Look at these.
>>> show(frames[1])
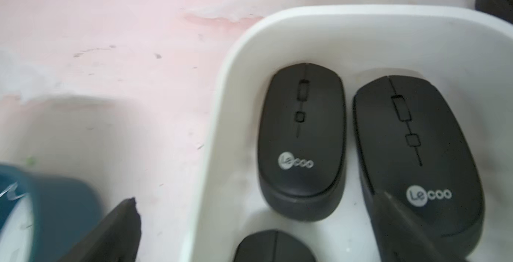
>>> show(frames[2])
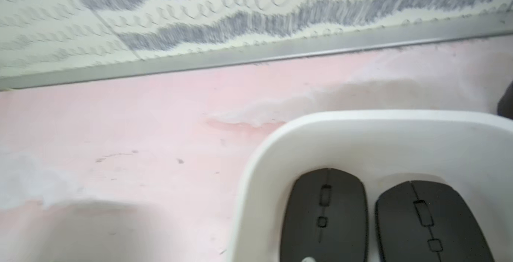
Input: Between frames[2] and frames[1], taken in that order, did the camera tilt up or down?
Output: Down
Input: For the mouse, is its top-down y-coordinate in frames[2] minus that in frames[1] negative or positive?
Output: Positive
